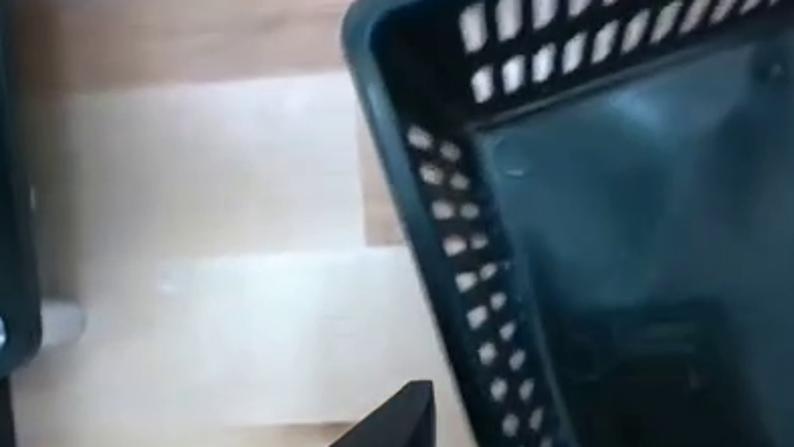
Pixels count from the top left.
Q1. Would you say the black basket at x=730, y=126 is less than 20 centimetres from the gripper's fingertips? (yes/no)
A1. yes

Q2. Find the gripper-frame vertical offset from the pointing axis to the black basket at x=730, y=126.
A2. 4.0 centimetres up

